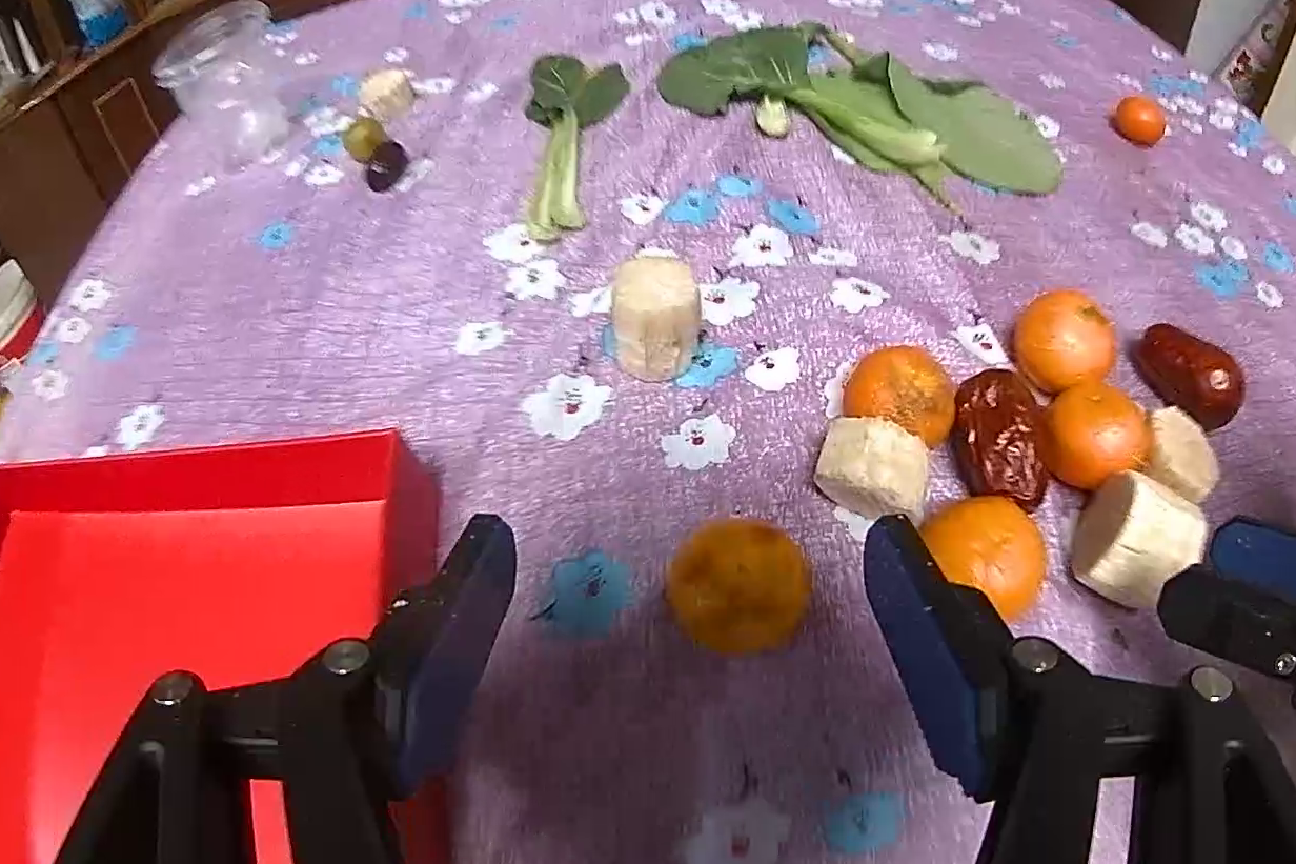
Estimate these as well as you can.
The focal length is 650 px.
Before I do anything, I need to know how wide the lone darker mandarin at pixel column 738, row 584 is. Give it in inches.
1.3
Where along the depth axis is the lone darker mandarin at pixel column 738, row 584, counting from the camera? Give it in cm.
13.6
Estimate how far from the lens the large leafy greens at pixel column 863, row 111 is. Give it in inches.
11.4
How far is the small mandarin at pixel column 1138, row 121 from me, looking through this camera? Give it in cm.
30.2
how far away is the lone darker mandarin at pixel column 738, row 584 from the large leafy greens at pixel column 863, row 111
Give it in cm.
24.0
